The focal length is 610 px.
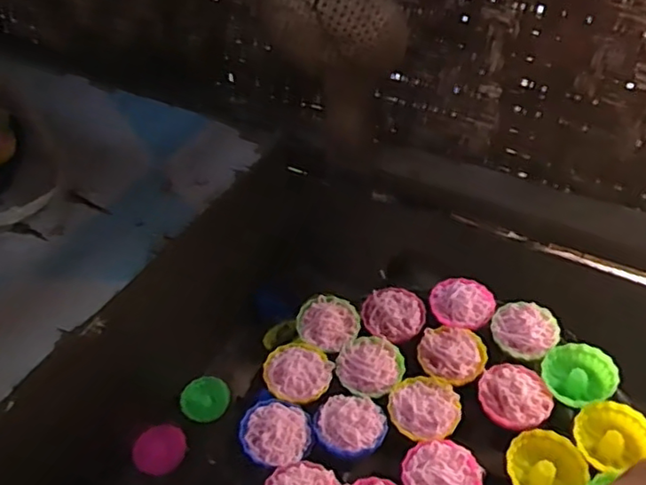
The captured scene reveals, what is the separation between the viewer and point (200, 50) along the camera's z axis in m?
1.078

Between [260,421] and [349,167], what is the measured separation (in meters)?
0.486

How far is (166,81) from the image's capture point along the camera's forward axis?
1.094 m

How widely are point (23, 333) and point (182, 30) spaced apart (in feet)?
2.180

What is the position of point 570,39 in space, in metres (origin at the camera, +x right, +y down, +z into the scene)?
(0.306, -0.251, 0.760)

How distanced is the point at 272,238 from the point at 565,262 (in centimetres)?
45.7

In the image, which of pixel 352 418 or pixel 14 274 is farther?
pixel 14 274

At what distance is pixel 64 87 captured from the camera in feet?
2.940

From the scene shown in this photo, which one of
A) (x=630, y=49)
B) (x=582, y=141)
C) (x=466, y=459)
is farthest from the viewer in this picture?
(x=582, y=141)

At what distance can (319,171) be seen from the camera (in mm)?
900

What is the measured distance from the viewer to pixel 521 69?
0.816 m

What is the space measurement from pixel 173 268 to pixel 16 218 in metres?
0.191

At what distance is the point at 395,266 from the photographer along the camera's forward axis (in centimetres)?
88.4

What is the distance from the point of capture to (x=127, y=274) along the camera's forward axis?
63.9 centimetres

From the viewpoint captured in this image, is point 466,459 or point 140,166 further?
point 140,166

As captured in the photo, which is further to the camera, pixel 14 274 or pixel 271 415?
pixel 14 274

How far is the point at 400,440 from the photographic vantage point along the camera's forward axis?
1.729ft

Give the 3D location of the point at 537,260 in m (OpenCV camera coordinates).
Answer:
(0.338, 0.029, 0.966)

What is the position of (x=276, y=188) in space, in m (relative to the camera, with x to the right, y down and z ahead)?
(-0.066, -0.076, 0.869)

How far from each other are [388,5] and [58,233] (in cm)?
44.7

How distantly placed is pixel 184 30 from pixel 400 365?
2.490 ft

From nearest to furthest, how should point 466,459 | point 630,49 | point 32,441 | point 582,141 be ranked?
1. point 466,459
2. point 32,441
3. point 630,49
4. point 582,141

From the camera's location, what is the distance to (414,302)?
2.022ft
